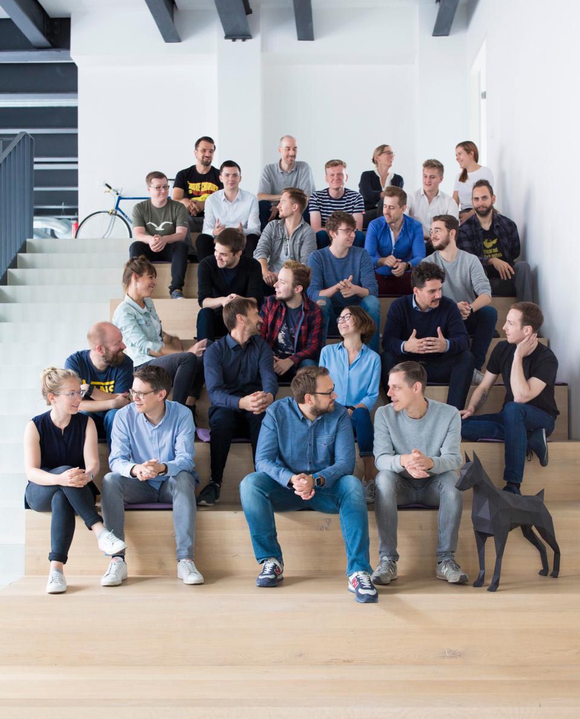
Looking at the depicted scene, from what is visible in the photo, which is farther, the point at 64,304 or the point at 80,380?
the point at 64,304

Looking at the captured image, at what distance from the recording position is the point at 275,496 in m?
3.10

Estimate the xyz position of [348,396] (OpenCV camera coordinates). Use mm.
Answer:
(264, 166, 3678)

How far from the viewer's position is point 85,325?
488 cm

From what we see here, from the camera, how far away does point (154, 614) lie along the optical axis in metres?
2.74

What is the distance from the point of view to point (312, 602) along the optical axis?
274 cm

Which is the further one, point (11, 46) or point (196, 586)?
point (11, 46)

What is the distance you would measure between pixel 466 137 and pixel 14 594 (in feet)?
20.0

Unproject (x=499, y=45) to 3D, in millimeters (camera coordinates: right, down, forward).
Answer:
(1571, -2348, 6070)

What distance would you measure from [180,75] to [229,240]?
4553mm

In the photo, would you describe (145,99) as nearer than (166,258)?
No

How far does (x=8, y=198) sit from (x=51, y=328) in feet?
4.51

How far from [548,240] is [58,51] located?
562cm

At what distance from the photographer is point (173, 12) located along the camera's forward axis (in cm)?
782

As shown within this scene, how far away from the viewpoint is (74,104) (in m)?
9.12

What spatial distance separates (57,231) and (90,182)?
812 cm

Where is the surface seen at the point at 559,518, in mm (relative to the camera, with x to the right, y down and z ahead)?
(1039, 612, 3133)

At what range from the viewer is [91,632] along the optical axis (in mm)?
2730

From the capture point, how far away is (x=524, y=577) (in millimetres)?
3047

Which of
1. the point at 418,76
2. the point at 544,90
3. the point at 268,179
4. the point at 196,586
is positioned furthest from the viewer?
the point at 418,76

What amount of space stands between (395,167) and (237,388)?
15.7 ft

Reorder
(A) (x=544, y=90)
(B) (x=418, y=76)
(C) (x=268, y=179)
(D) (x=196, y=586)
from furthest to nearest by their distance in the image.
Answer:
(B) (x=418, y=76) → (C) (x=268, y=179) → (A) (x=544, y=90) → (D) (x=196, y=586)

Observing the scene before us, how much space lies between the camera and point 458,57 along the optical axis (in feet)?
25.0
